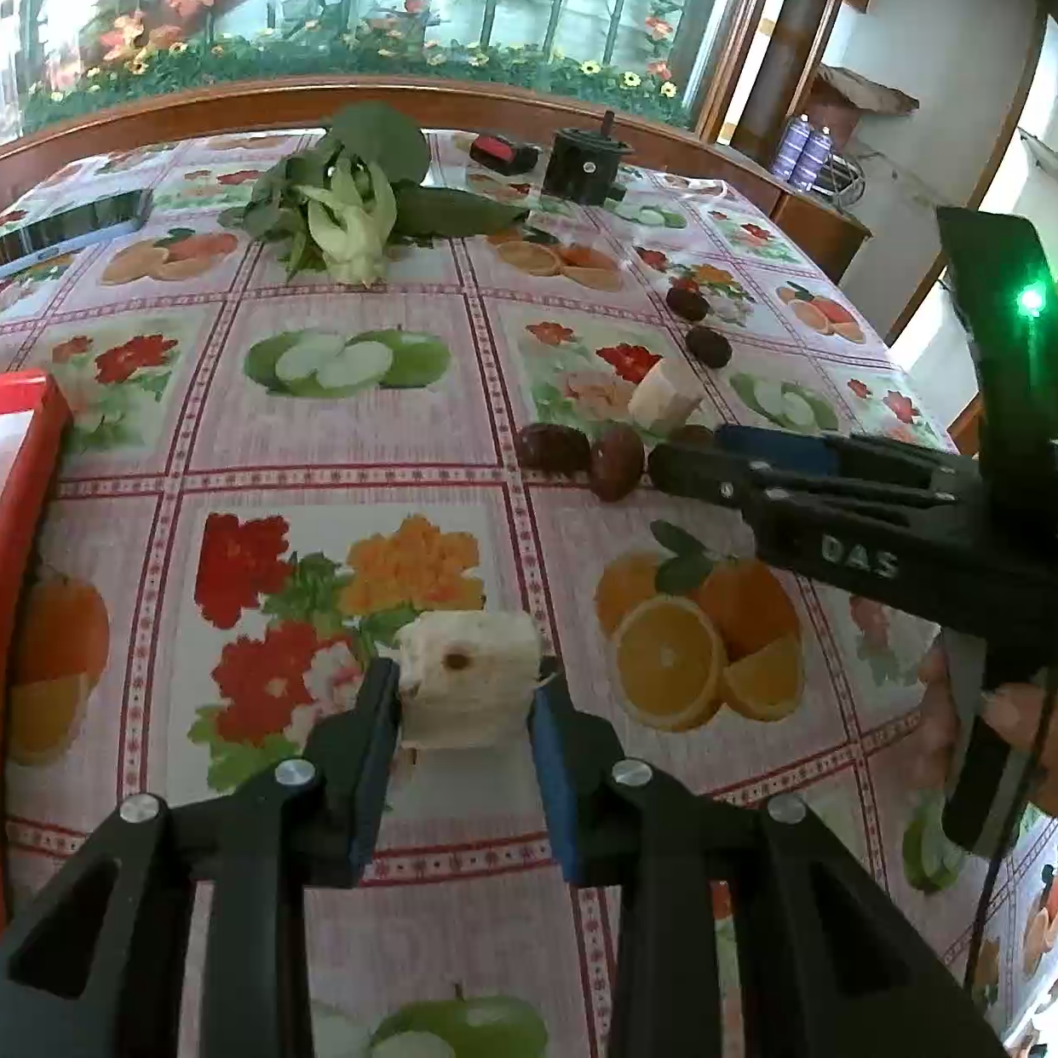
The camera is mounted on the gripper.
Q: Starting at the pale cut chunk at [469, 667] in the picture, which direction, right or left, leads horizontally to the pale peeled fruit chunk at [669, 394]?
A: right
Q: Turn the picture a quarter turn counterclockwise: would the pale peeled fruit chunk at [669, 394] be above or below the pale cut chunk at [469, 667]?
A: above
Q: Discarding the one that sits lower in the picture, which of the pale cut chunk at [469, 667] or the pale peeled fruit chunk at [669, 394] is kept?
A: the pale peeled fruit chunk
